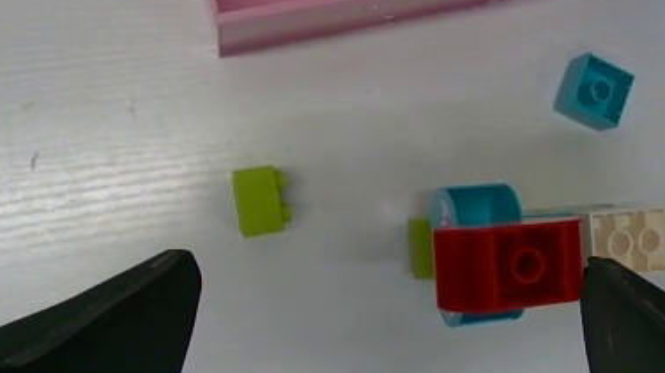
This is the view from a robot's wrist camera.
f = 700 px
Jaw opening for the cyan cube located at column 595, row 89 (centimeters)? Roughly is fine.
about 4 centimetres

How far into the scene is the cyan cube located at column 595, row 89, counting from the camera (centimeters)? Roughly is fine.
about 39 centimetres

